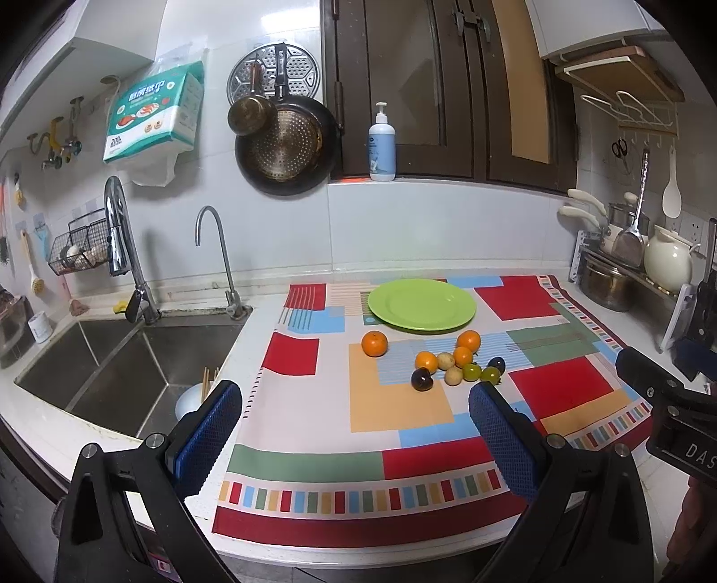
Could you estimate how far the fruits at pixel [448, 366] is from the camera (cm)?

36.1 cm

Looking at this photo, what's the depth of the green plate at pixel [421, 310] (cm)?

52.5 cm

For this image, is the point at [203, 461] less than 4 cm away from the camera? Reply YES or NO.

NO

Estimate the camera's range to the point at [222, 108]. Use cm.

43.4 cm

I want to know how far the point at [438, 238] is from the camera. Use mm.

604 mm

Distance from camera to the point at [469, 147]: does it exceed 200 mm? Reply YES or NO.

YES

